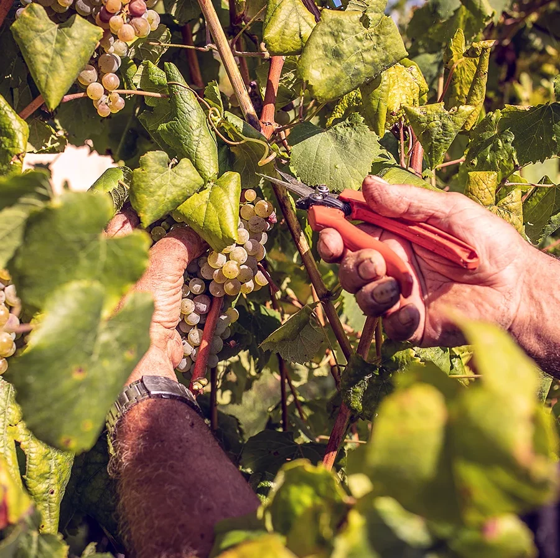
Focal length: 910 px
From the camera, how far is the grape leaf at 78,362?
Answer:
56.1 cm
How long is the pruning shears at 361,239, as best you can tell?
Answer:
19.1 cm
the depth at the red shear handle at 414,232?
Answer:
75.5 cm
